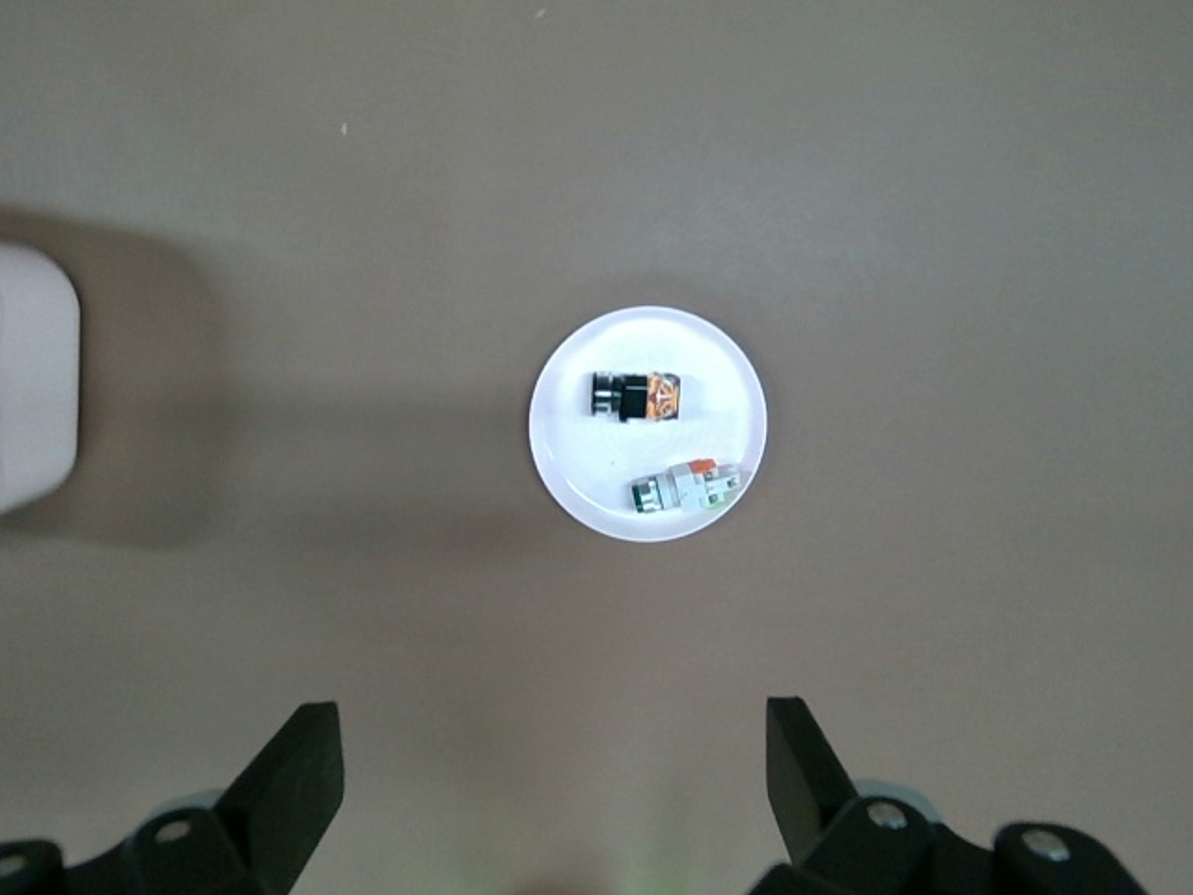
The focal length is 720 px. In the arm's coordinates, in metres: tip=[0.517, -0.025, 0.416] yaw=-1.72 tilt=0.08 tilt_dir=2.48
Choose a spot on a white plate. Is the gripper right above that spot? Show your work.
White plate: at (589, 457)
Going straight down, the gripper lands at: (601, 430)
Error right in the image ≈ -0.010 m
Error up in the image ≈ -0.022 m
Image right, in the arm's axes = (cos(yaw), sin(yaw)) = (cos(-1.72), sin(-1.72)) = (-0.149, -0.989)
Image up, in the arm's axes = (-sin(yaw), cos(yaw)) = (0.989, -0.149)
Move = error right × image right + error up × image up = -0.010 × (-0.149, -0.989) + (-0.022) × (0.989, -0.149) = (-0.020, 0.013) m
Target = tip + move = (0.517, -0.025) + (-0.020, 0.013) = (0.497, -0.012) m
Distance to move = √((-0.020)² + 0.013²) = 0.024 m
Lined up (within 0.02 m)? 0.024 ≥ 0.02, so no
